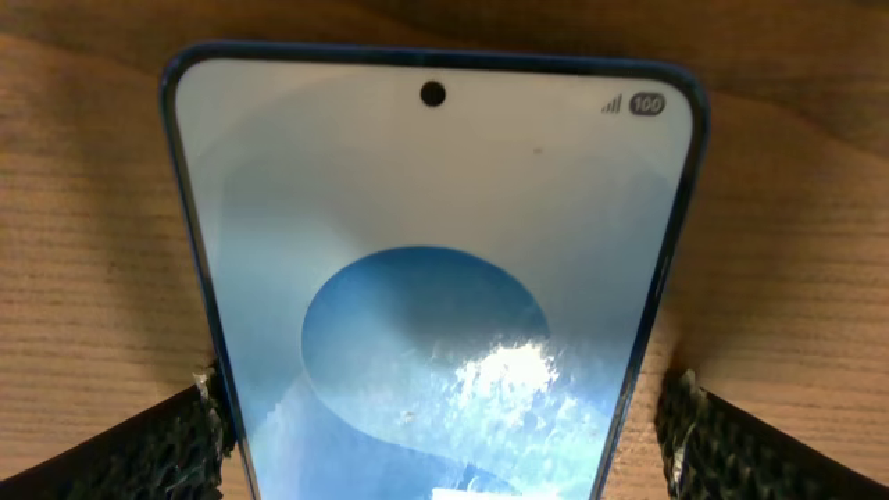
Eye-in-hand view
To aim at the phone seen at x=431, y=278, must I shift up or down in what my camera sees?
up

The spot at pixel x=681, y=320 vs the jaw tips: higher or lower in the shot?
higher

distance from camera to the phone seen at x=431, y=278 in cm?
7.0

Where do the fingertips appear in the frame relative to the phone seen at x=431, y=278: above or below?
below

